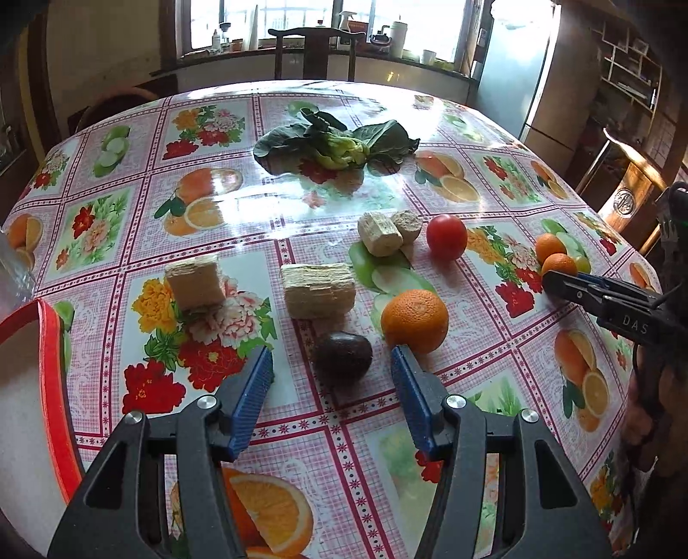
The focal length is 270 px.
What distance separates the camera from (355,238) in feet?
0.603

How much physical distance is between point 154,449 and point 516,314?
0.216 meters

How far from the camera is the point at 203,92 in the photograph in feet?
0.868

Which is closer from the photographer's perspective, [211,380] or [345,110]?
[211,380]

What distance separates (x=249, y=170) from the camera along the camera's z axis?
0.733 ft

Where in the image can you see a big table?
(508, 142)

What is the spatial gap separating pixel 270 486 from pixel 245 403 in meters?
0.049

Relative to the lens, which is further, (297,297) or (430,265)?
(430,265)

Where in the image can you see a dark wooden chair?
(316, 51)

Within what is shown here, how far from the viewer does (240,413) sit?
74 mm

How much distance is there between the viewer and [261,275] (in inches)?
6.19

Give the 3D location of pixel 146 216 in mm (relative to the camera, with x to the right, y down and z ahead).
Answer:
(-158, -56, 182)

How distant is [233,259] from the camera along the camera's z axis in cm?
16.3

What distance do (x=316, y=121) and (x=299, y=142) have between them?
3.1 cm

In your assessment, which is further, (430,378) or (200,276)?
(200,276)

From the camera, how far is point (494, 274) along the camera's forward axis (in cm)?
17.8

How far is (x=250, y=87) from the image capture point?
281 millimetres

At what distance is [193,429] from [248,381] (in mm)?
31

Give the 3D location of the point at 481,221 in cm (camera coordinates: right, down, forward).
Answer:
(14.4, -5.8, 21.8)
